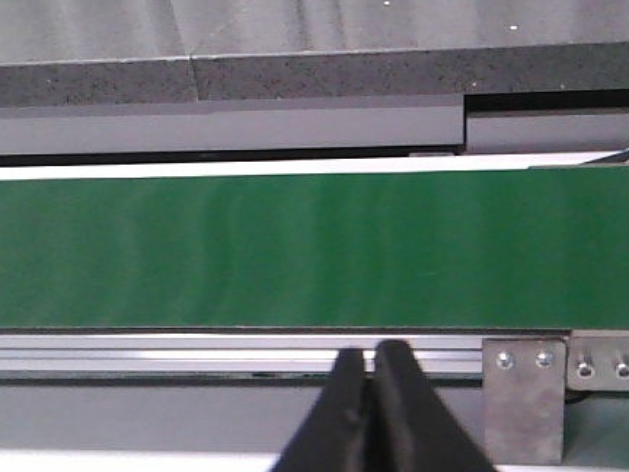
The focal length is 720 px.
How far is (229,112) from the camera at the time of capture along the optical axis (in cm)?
61.8

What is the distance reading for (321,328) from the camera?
30.8 cm

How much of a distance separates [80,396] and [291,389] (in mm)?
112

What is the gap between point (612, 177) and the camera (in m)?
0.394

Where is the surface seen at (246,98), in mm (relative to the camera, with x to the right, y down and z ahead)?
(-56, -115, 600)

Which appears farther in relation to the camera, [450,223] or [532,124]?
[532,124]

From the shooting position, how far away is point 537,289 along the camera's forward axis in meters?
0.313

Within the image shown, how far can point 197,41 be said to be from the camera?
62.9 centimetres

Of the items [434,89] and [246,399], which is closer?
[246,399]

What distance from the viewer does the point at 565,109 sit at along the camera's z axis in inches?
22.98

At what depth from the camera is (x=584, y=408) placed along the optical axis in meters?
0.345

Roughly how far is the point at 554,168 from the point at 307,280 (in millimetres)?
171

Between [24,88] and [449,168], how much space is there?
36.4 cm

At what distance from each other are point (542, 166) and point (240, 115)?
0.291m

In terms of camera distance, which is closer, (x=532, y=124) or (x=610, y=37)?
(x=610, y=37)

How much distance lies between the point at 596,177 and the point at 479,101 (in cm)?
21.3

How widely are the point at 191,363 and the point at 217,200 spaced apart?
0.122 meters

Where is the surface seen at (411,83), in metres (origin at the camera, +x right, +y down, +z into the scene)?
(0.078, -0.123, 0.570)

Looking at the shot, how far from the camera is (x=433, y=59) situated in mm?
557

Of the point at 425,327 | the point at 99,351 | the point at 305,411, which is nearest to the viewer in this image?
the point at 425,327

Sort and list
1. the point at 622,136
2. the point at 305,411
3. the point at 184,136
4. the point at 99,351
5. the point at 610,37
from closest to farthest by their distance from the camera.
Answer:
the point at 99,351 → the point at 305,411 → the point at 610,37 → the point at 622,136 → the point at 184,136

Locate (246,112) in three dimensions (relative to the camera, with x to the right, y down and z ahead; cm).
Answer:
(-5.8, -10.6, 61.6)

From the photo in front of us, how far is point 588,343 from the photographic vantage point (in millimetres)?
283
